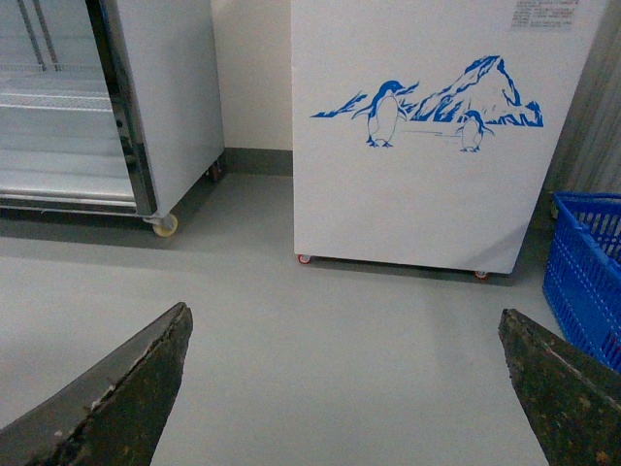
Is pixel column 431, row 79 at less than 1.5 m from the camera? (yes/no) Yes
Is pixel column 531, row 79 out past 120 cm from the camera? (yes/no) No
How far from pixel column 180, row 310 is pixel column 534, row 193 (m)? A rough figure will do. 0.83 m
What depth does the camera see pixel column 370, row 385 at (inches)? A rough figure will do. 28 in
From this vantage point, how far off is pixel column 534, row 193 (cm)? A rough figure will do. 77 cm
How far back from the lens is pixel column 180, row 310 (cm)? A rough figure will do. 9 cm
